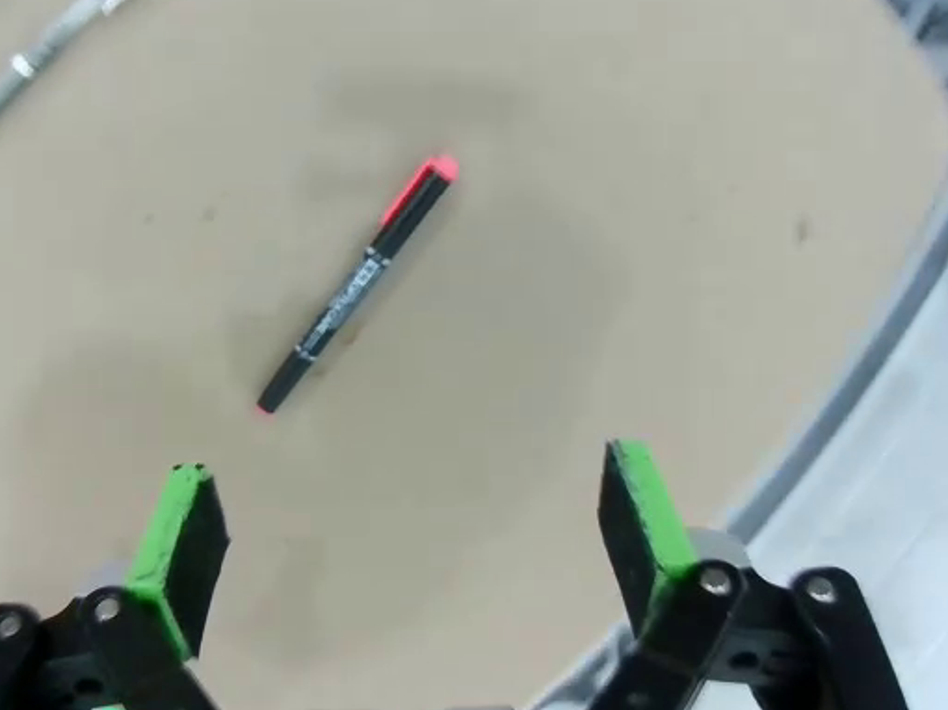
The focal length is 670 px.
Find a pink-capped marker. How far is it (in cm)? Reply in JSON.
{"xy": [359, 285], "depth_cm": 27.7}
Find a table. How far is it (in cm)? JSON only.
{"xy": [644, 78], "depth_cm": 27.3}
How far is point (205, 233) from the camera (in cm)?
27.3
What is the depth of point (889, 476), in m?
0.872
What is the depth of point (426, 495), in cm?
31.3
